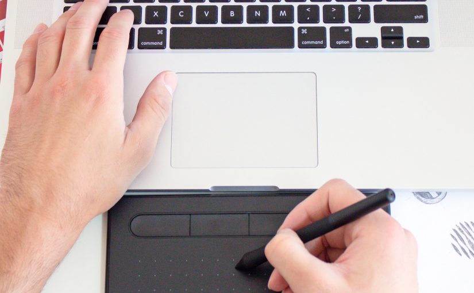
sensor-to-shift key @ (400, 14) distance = 48 cm.
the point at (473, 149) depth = 46 cm.
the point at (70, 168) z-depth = 44 cm.
